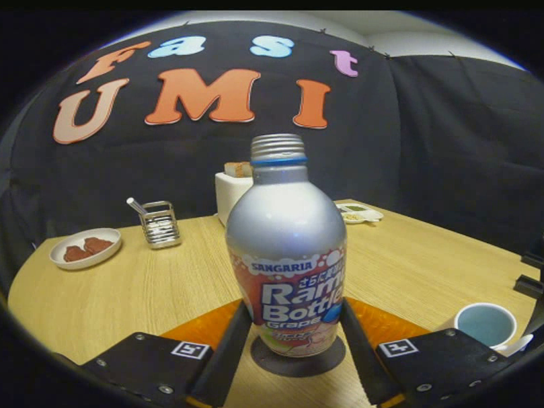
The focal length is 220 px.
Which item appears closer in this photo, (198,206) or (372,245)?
(372,245)

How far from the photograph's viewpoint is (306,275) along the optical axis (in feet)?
0.29

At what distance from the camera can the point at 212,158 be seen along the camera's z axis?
545mm

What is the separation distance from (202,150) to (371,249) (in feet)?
1.53

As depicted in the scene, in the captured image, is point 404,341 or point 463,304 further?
point 463,304

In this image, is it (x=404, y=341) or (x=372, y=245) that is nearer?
(x=404, y=341)

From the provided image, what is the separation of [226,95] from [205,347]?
22.79 inches

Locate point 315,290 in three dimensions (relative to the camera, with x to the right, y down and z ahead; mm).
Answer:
(19, 44, 91)

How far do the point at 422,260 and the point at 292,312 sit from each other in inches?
13.04

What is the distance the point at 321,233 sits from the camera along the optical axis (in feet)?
0.28

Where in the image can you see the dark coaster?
(297, 363)

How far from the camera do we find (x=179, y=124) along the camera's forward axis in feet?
1.59

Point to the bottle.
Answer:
(286, 257)

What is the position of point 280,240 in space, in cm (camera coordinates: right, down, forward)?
(0.3, 1.6, 8.4)

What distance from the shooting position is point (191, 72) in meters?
0.44

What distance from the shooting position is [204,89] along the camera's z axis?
46.7 cm

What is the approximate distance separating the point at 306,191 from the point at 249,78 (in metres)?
0.55

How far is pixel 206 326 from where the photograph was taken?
93mm

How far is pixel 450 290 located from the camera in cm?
21.4
